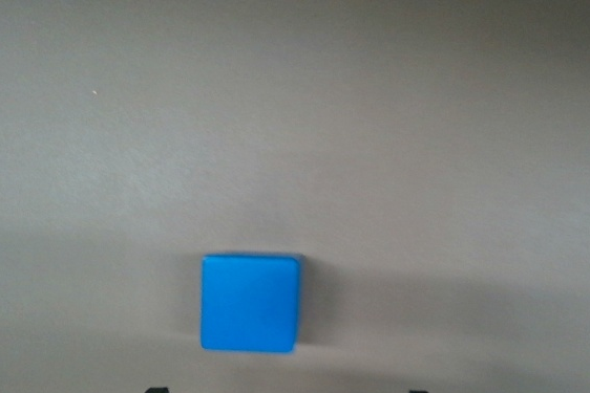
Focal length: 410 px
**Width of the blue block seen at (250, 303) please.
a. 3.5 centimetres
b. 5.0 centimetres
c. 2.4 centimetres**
b

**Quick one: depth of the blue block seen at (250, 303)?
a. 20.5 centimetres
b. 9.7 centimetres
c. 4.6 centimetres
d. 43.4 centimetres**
a

